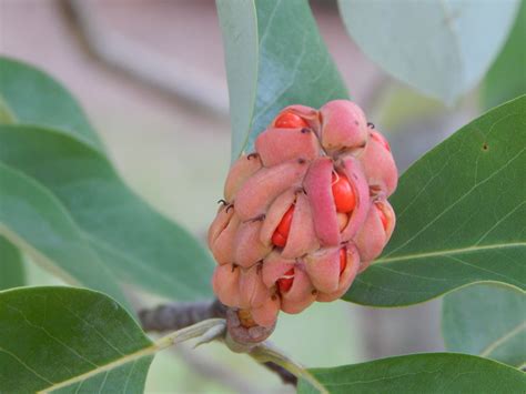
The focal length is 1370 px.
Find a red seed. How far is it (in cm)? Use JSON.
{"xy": [343, 193], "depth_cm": 26.8}
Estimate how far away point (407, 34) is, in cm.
38.6
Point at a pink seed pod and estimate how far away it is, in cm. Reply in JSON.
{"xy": [303, 213], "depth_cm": 26.8}
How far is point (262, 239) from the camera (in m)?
0.270
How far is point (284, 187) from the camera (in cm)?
27.1
